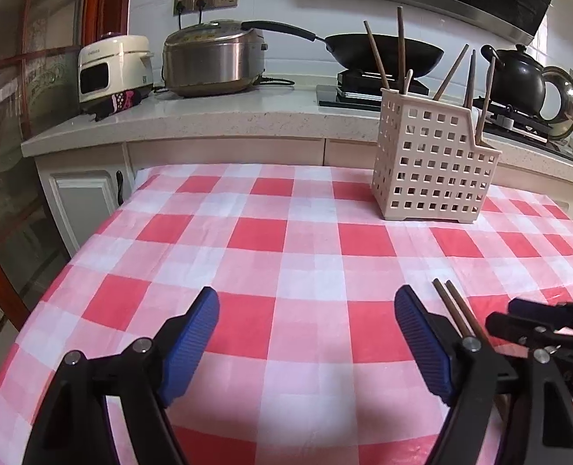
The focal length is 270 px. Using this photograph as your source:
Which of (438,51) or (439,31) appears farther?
(439,31)

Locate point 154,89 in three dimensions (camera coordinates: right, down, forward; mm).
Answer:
(-476, -495, 778)

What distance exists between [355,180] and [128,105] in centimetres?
56.9

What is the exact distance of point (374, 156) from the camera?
0.414 m

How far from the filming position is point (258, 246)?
0.265 metres

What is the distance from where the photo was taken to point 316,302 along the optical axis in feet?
0.678

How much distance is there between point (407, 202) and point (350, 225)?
74mm

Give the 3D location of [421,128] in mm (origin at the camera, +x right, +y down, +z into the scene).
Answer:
(137, -106, 239)

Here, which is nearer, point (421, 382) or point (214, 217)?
point (421, 382)

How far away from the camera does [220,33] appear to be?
0.481m

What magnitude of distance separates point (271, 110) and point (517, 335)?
40.0 centimetres

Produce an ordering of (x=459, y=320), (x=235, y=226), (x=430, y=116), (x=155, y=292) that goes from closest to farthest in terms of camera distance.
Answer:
(x=459, y=320)
(x=155, y=292)
(x=430, y=116)
(x=235, y=226)

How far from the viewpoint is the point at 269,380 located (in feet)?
0.498

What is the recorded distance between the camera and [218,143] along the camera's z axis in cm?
42.5

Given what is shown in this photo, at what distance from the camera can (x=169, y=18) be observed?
71.6 centimetres

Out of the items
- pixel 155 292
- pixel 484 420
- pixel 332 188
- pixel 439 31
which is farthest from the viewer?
pixel 439 31

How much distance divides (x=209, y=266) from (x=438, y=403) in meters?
0.214

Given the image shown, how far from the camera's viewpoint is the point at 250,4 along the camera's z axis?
2.269 ft

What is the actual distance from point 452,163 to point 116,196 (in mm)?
619

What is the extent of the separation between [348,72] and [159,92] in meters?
0.656

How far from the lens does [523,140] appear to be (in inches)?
15.77

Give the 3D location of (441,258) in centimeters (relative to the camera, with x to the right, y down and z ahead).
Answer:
(15.9, 2.8, 24.6)

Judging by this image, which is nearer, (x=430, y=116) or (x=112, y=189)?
(x=430, y=116)
